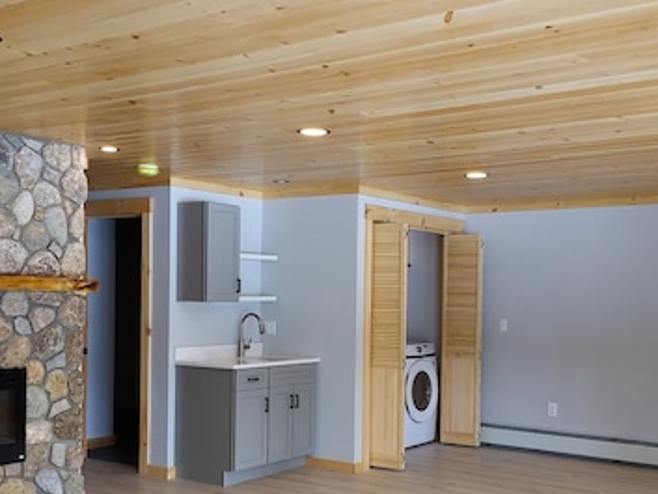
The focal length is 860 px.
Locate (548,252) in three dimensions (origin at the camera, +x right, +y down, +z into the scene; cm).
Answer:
(190, 5, 748)

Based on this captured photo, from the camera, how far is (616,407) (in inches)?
277

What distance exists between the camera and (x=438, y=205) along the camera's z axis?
7581mm

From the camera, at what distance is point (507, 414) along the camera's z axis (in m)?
7.61

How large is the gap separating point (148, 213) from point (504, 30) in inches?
166

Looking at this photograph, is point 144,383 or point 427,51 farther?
point 144,383

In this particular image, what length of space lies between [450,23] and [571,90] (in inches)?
38.8

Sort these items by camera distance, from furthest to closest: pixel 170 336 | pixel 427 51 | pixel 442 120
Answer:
1. pixel 170 336
2. pixel 442 120
3. pixel 427 51

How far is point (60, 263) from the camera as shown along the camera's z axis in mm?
4964

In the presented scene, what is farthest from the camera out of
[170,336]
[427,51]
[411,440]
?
[411,440]

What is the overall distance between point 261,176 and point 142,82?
2.76 meters

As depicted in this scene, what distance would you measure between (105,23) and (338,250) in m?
4.11

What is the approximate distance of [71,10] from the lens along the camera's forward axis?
260 centimetres

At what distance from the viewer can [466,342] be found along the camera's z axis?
7596 mm

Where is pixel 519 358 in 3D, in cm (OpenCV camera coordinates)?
(168, 99, 757)

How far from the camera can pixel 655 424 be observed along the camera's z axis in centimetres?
684

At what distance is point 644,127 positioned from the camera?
419 cm

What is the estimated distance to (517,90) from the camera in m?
3.46

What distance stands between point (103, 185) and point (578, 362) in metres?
4.13

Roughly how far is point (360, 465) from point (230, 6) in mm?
4665

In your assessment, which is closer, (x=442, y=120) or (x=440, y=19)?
(x=440, y=19)

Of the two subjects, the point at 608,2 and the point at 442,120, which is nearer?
the point at 608,2

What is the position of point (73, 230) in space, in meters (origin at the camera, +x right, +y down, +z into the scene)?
(-1.48, -0.09, 5.06)
